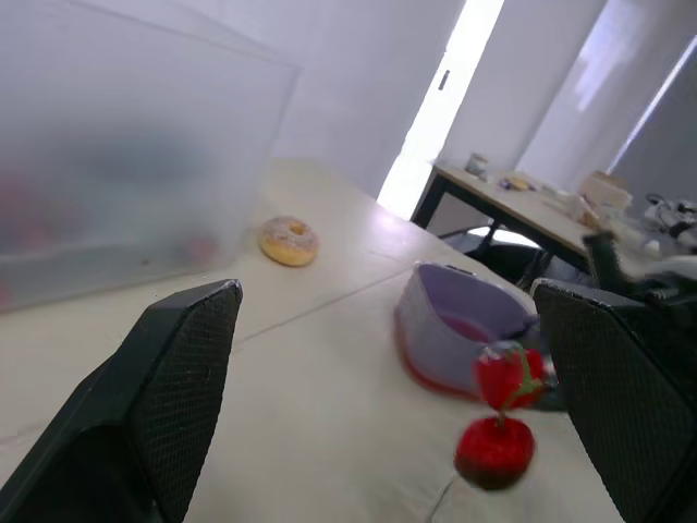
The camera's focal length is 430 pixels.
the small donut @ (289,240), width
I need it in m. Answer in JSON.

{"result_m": 0.076}

